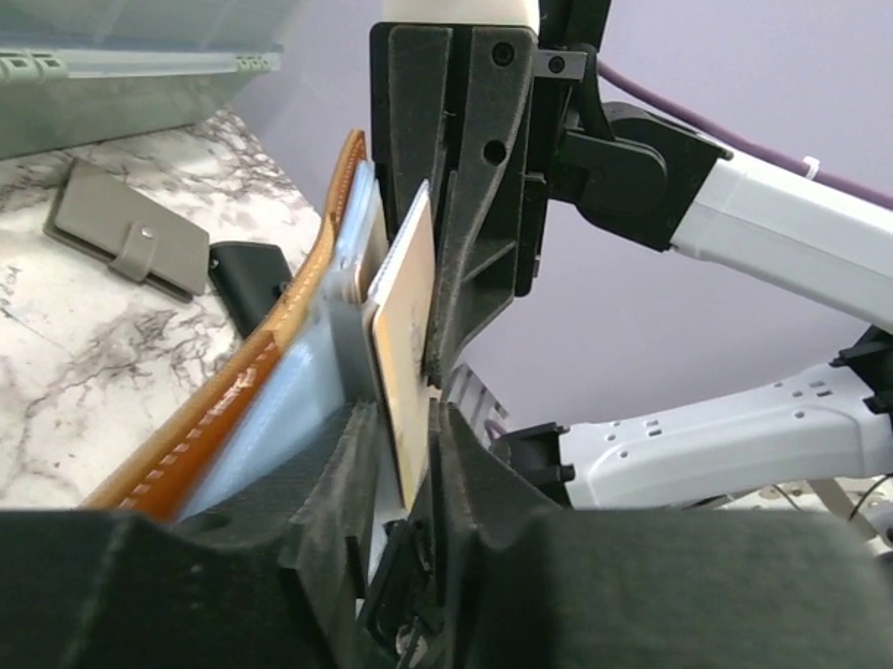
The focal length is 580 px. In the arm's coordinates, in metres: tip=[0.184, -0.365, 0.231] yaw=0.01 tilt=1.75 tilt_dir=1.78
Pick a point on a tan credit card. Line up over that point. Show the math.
Tan credit card: at (402, 286)
Going straight down, the gripper lands at: (394, 420)
Offset right in the image ≈ -0.022 m
Offset up in the image ≈ 0.013 m
Image right, in the arm's axes = (cos(yaw), sin(yaw)) = (cos(0.01), sin(0.01)) = (1.000, 0.010)
Image up, in the arm's axes = (-sin(yaw), cos(yaw)) = (-0.010, 1.000)
Move = offset right × image right + offset up × image up = -0.022 × (1.000, 0.010) + 0.013 × (-0.010, 1.000) = (-0.022, 0.013) m
Target = tip + move = (0.184, -0.365) + (-0.022, 0.013) = (0.162, -0.352) m
Distance to move = √((-0.022)² + 0.013²) = 0.026 m
Lined up before the move (within 0.02 m)? 0.026 ≥ 0.02, so no
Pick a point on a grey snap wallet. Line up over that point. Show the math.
Grey snap wallet: at (98, 216)
Going straight down, the gripper lands at: (394, 420)
Offset right in the image ≈ -0.108 m
Offset up in the image ≈ 0.244 m
Image right, in the arm's axes = (cos(yaw), sin(yaw)) = (cos(0.01), sin(0.01)) = (1.000, 0.010)
Image up, in the arm's axes = (-sin(yaw), cos(yaw)) = (-0.010, 1.000)
Move = offset right × image right + offset up × image up = -0.108 × (1.000, 0.010) + 0.244 × (-0.010, 1.000) = (-0.110, 0.243) m
Target = tip + move = (0.184, -0.365) + (-0.110, 0.243) = (0.074, -0.122) m
Distance to move = √((-0.110)² + 0.243²) = 0.267 m
Lined up before the move (within 0.02 m)? 0.267 ≥ 0.02, so no
